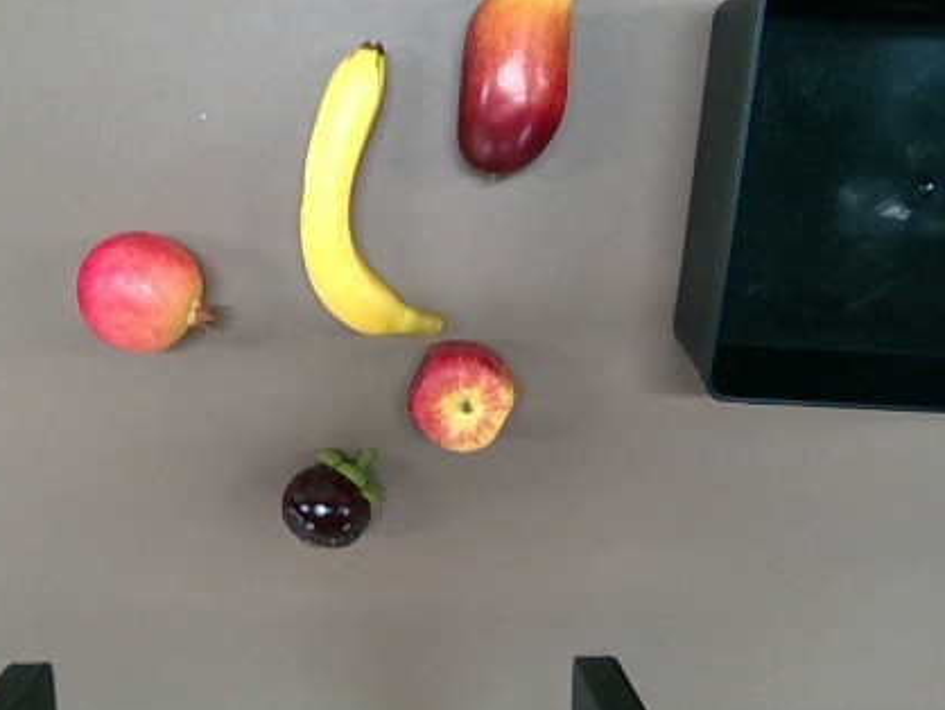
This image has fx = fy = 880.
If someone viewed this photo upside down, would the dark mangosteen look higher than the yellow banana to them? yes
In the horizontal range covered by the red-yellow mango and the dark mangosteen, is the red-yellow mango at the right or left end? right
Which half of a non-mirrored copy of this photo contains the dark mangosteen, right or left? left
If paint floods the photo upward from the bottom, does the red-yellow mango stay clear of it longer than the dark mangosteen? yes
